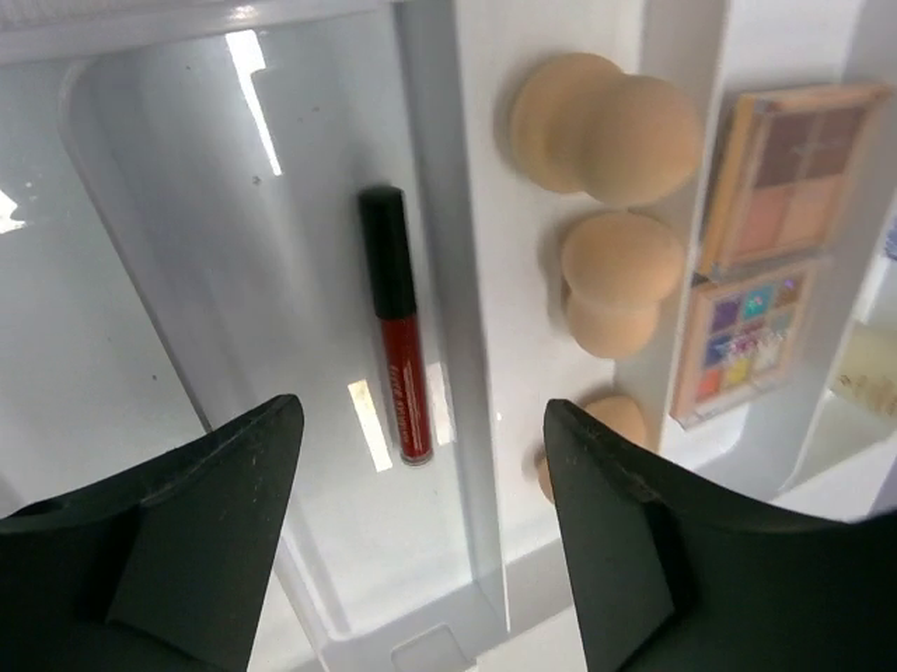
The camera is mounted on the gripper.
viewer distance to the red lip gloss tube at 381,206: 15 centimetres
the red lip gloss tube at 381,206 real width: 1 centimetre
